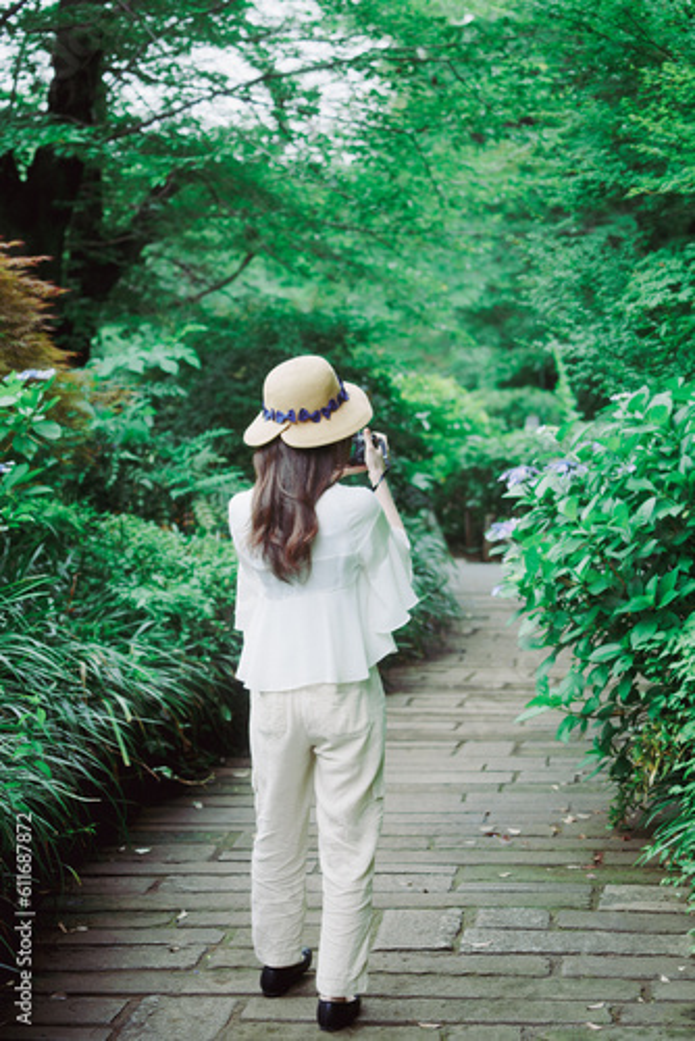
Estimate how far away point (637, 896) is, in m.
3.41
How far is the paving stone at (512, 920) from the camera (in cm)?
330.5
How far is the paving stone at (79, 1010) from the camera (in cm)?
281.7
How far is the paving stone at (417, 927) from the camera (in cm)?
325.6
